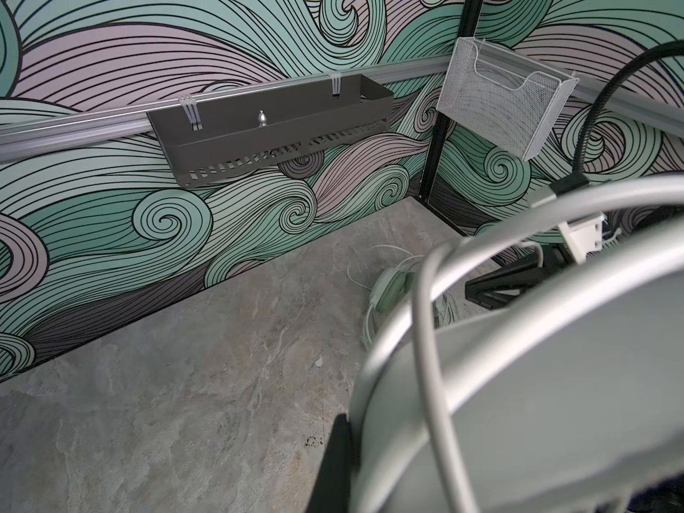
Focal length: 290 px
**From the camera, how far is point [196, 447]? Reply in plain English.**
The distance between the lens and point [196, 447] is 20.0 inches.

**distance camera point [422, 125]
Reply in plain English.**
Seen from the camera, point [422, 125] lies at a depth of 33.9 inches.

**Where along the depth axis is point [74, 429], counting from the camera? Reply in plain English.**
The distance from the camera to point [74, 429] is 20.7 inches.

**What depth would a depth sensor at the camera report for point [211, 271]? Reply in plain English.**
Point [211, 271] lies at roughly 29.2 inches from the camera.

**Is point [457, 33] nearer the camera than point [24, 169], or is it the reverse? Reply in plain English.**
Of point [24, 169] and point [457, 33], the one nearer the lens is point [24, 169].

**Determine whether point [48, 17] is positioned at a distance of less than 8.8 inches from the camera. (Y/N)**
N

